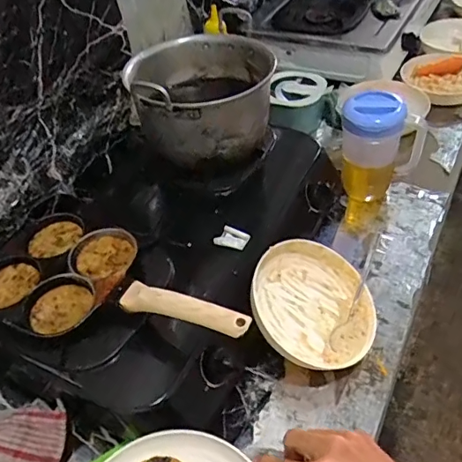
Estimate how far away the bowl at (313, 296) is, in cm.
69.6
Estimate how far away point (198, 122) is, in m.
0.709
